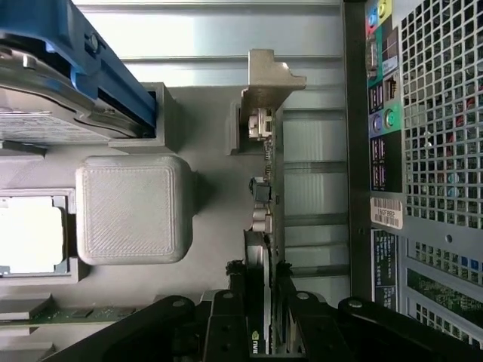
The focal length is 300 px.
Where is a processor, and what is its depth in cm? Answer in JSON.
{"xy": [26, 234], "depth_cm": 19.4}
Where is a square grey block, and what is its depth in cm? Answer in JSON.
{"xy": [132, 212], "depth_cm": 7.4}
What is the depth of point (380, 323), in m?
0.09
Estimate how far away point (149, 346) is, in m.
0.09
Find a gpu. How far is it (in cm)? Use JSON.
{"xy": [263, 204], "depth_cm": 15.5}
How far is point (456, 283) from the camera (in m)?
0.14
